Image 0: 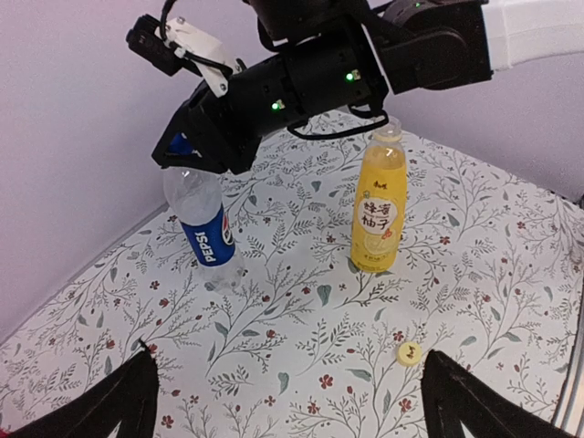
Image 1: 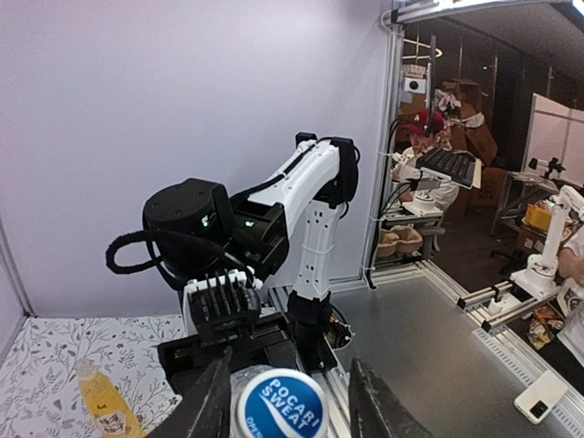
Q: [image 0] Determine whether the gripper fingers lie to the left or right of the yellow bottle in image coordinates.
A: left
